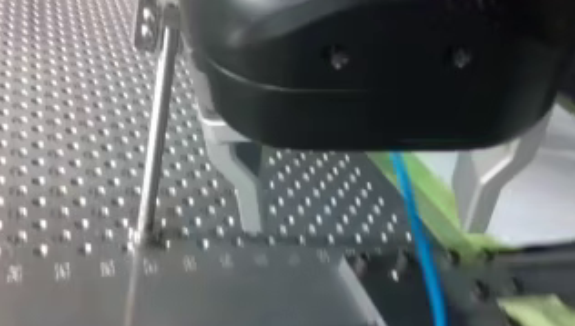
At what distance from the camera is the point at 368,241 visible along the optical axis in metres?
0.348

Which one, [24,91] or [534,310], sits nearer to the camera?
[534,310]

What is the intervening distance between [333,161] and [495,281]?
0.502ft

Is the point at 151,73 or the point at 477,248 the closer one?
the point at 477,248

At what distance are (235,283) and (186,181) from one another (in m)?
0.095

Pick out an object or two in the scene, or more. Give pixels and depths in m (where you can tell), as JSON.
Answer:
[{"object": "upright post", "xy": [155, 128], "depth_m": 0.271}, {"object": "cable", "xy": [419, 237]}]

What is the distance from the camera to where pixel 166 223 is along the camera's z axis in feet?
1.038

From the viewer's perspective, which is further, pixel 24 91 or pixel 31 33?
pixel 31 33

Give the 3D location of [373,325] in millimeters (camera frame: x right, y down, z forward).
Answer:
(45, 85, 283)

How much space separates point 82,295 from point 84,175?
10.0 centimetres

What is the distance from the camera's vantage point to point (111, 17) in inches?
23.11

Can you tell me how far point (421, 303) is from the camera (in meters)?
0.302

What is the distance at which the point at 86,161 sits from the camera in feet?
1.153

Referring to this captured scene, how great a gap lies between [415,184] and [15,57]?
32.9 cm

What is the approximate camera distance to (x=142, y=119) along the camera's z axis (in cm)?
41.6

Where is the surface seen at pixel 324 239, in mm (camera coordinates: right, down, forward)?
(23, 47, 339)

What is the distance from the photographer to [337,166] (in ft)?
1.401

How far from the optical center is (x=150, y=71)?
496mm
